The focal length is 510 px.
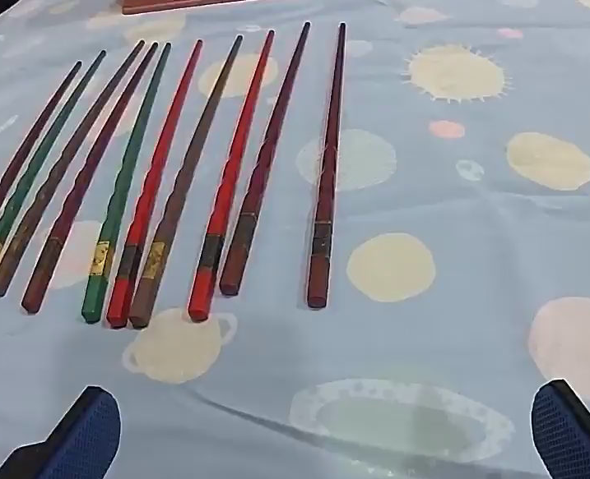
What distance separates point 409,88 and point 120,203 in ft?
0.573

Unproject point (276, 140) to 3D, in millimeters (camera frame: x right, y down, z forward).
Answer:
(-10, -52, 264)

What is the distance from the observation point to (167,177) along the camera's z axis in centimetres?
25.5

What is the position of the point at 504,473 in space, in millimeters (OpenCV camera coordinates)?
(66, 75, 141)

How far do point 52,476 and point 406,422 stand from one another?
0.116 metres

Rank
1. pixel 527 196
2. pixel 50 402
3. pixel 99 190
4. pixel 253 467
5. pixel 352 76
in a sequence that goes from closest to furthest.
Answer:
pixel 253 467 < pixel 50 402 < pixel 527 196 < pixel 99 190 < pixel 352 76

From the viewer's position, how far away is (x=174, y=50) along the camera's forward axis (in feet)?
1.157

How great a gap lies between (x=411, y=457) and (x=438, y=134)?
6.64 inches

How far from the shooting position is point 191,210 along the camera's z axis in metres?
0.236

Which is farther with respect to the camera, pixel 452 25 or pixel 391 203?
pixel 452 25

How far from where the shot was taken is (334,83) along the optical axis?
11.62 inches

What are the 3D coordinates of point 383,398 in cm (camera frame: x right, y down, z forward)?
(3.0, 5.4, 16.6)

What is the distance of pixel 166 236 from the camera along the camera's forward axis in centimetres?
22.4

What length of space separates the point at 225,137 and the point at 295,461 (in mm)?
177

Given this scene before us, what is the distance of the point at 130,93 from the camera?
316mm

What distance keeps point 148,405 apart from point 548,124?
0.804 feet

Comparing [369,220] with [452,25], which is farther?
[452,25]

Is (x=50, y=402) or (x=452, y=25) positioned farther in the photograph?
(x=452, y=25)

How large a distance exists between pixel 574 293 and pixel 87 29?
0.439 metres

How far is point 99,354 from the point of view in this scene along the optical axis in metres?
0.189

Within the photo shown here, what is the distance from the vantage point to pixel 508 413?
0.155m

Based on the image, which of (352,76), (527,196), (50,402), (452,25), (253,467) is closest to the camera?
(253,467)

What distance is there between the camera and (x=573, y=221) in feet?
0.680
